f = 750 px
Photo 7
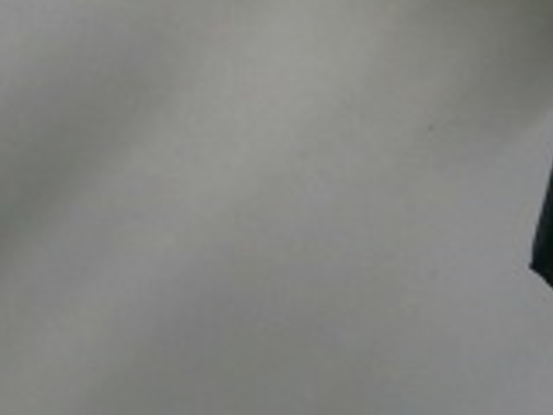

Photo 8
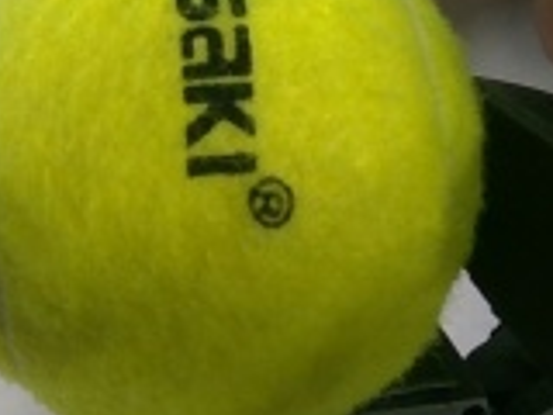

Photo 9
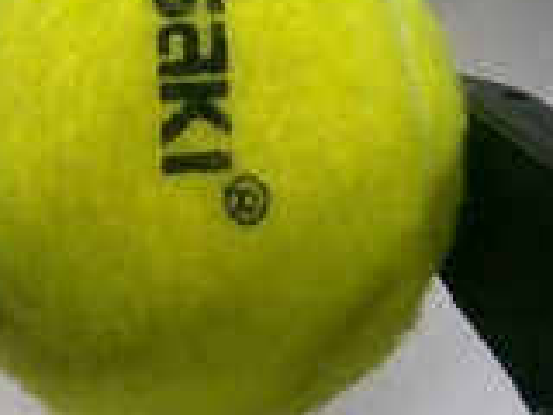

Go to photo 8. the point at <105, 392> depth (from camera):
7.6 cm
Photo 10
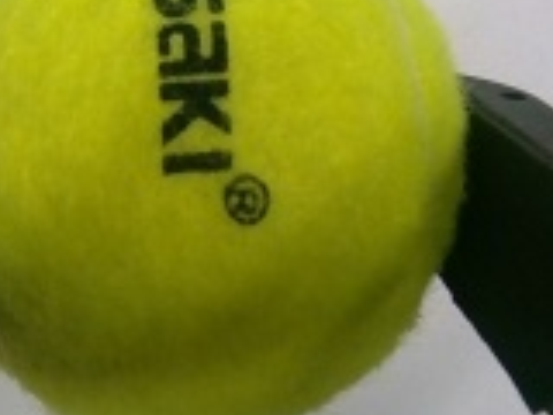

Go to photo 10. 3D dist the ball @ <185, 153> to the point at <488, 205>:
3.6 cm
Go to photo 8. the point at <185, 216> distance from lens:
6.9 cm
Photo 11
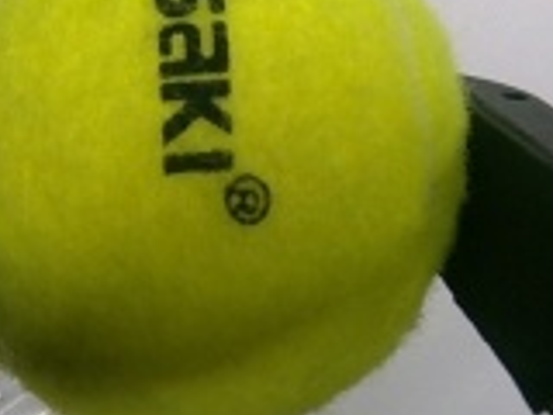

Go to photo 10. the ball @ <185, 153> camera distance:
6.2 cm
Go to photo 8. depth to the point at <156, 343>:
7.3 cm
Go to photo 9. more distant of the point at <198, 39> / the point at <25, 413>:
the point at <25, 413>
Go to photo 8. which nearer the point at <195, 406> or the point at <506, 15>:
the point at <195, 406>
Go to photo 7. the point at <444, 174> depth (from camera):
20.0 cm
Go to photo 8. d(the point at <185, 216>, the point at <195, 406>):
2.0 cm
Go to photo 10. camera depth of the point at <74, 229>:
6.1 cm
